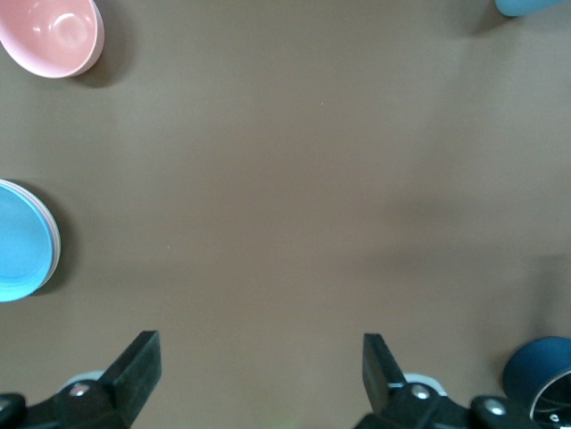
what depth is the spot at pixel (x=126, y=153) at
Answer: 21 in
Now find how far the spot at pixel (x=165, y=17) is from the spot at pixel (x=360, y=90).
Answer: 12 in
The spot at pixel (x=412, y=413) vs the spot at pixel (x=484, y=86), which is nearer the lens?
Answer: The spot at pixel (x=412, y=413)
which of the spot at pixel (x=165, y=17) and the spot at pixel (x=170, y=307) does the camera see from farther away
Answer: The spot at pixel (x=170, y=307)
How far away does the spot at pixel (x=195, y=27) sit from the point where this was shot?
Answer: 20 in
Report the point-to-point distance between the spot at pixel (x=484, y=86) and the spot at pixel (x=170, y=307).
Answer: 24 in
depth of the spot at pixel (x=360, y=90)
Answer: 20 in
